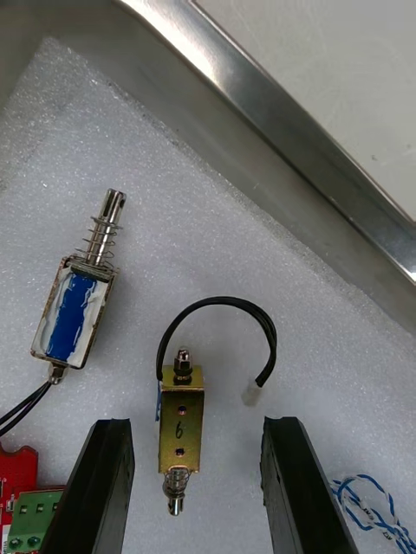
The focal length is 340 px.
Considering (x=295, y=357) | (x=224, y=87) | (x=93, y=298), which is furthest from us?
(x=295, y=357)

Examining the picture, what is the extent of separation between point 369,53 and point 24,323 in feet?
0.480

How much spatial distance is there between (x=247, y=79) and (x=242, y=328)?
0.078 meters

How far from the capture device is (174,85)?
87 mm

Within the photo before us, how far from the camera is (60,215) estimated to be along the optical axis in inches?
4.22

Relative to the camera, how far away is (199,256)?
11.5 cm

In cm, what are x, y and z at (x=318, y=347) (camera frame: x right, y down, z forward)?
(4.4, 2.9, 12.6)

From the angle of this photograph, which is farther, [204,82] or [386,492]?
[386,492]

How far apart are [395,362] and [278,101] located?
0.106 meters

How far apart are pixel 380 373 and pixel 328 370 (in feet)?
0.070

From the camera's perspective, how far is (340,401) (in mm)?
131

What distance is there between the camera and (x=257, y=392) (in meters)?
0.127

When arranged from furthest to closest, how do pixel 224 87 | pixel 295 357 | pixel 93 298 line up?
pixel 295 357 → pixel 93 298 → pixel 224 87

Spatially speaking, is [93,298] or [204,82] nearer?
[204,82]

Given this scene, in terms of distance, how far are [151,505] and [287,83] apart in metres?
0.162

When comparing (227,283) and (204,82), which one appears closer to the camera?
(204,82)

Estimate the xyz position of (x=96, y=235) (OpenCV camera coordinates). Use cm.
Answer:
(-3.2, -1.0, 10.5)

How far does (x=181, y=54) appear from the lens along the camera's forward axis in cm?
7.8

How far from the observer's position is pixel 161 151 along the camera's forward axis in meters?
0.107

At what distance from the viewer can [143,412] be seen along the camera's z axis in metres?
0.124

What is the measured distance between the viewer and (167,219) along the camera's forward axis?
112 millimetres

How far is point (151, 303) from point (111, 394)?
36mm

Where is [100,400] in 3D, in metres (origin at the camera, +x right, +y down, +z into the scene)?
(-0.035, 0.047, 0.121)
